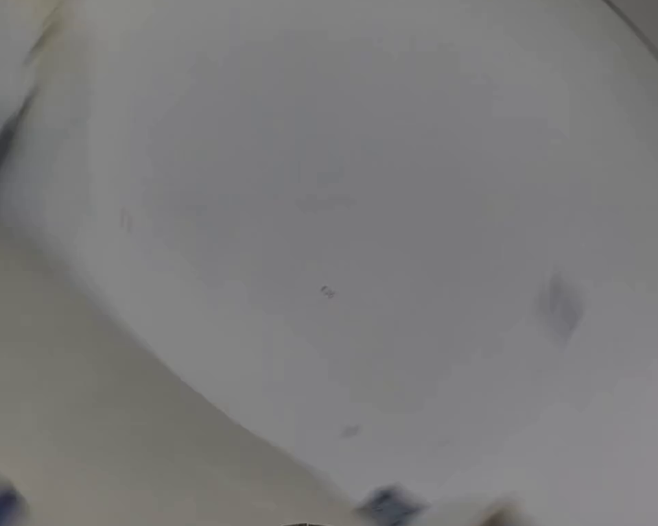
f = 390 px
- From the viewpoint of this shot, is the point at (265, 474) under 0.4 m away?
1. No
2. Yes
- 1. No
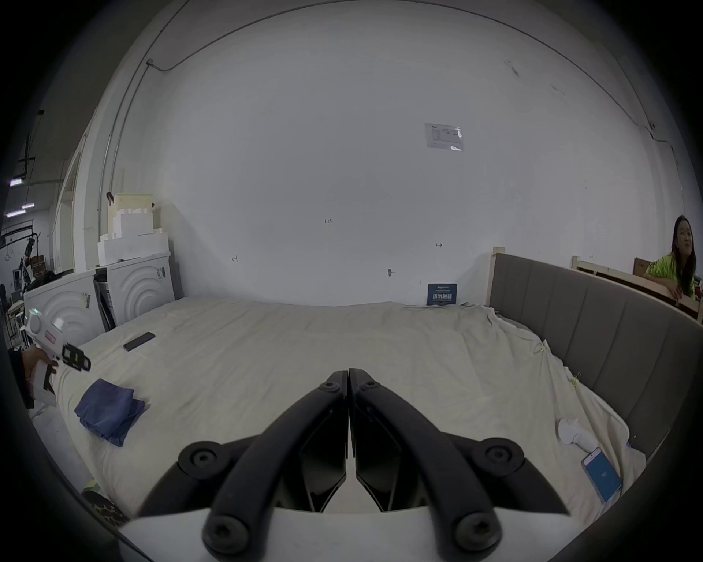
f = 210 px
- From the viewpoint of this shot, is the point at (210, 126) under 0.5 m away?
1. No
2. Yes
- 1. No
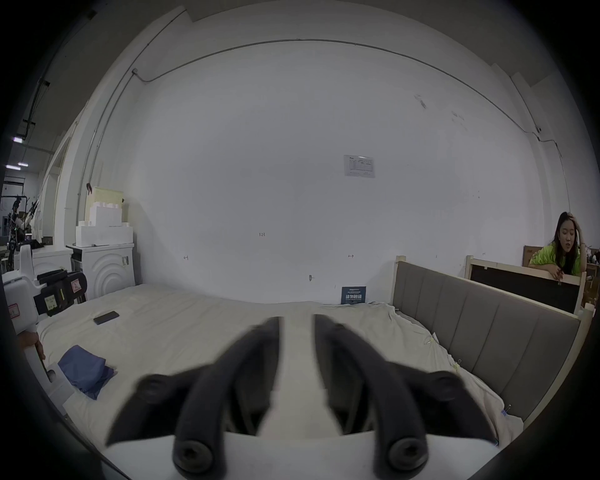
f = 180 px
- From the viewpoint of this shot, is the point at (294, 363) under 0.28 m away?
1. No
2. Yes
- 1. No
